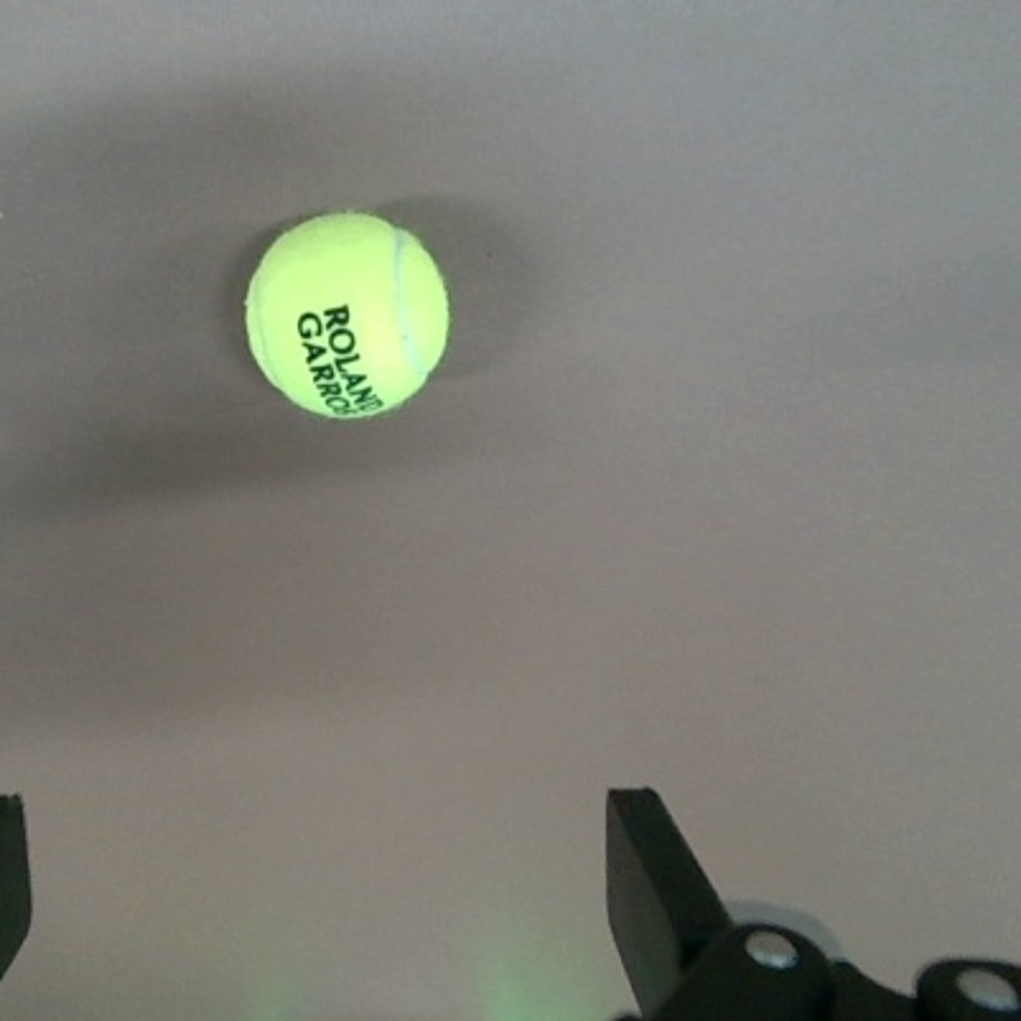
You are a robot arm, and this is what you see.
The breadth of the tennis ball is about 2.6 inches.
